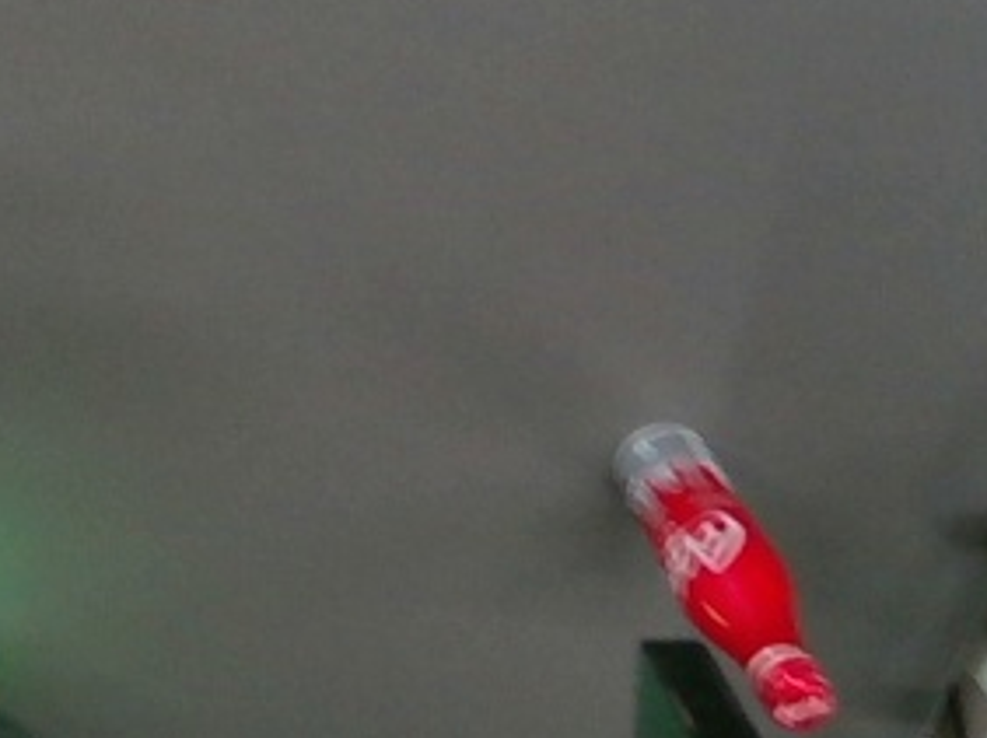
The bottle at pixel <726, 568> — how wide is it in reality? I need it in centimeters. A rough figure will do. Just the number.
5
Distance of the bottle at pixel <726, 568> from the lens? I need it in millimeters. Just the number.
613
